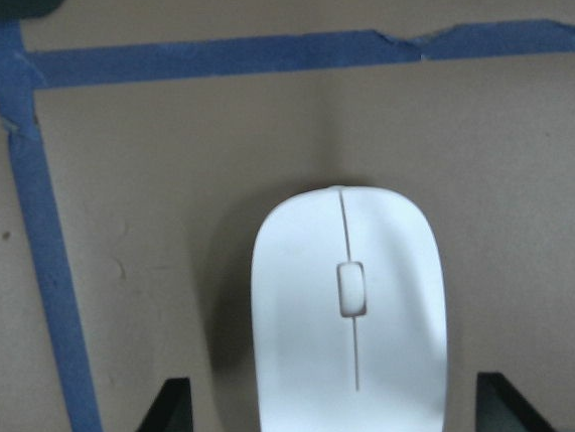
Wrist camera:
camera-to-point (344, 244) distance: 135 millimetres
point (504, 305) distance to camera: 164 millimetres
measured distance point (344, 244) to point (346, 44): 58 millimetres
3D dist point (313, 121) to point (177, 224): 52 millimetres
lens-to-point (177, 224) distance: 145 millimetres
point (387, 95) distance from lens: 141 millimetres
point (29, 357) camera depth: 152 millimetres
